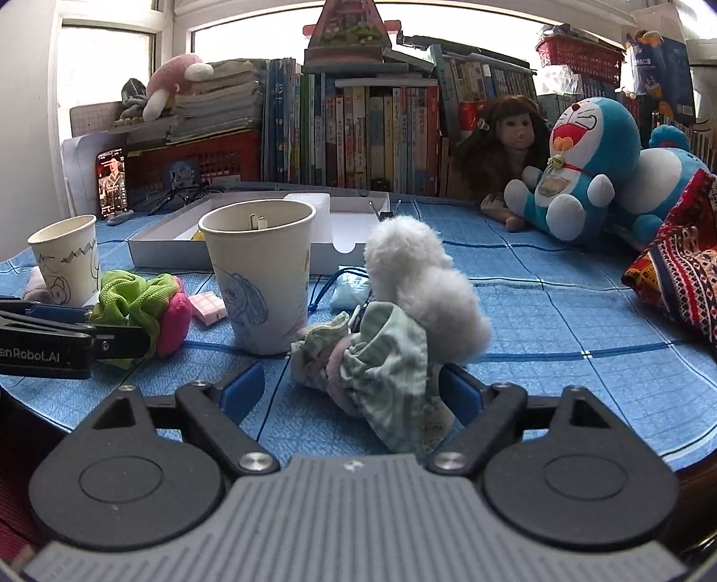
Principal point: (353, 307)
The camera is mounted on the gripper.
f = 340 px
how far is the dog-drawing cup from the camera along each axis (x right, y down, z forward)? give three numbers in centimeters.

[-5.2, -0.6, 18.5]

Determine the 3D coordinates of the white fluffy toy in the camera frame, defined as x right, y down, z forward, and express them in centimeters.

[3.2, 0.1, 15.0]

